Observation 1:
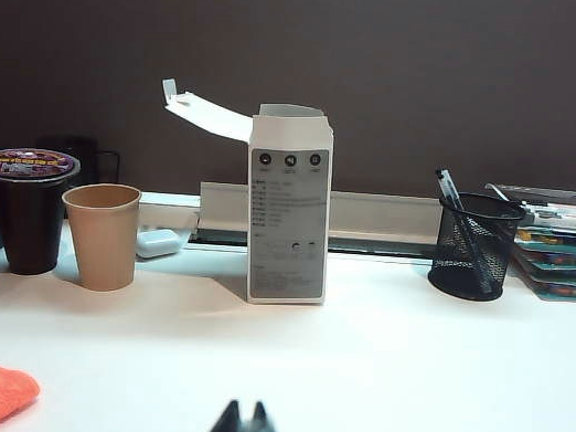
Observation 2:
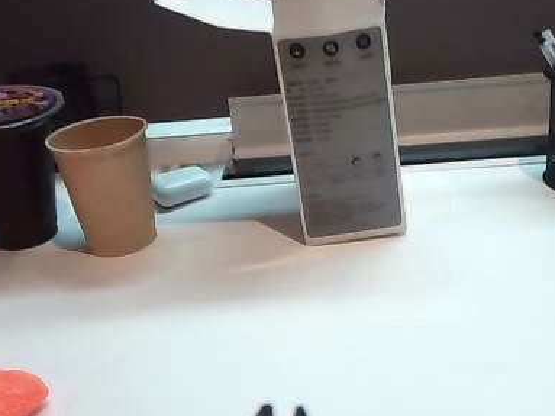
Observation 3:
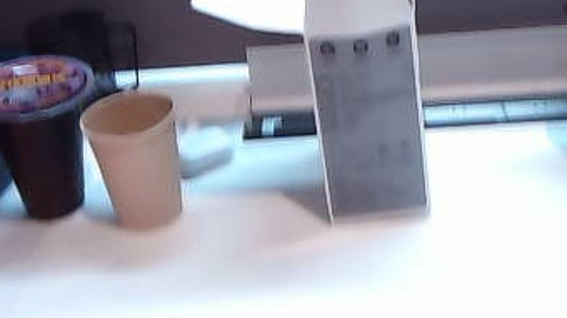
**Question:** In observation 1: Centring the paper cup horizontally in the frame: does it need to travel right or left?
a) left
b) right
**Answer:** b)

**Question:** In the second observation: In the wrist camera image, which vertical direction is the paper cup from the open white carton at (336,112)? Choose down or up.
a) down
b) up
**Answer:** a)

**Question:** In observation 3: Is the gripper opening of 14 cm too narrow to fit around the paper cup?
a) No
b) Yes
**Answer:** a)

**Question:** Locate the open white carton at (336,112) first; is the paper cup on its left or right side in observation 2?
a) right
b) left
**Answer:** b)

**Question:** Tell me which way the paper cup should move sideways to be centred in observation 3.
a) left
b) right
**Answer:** b)

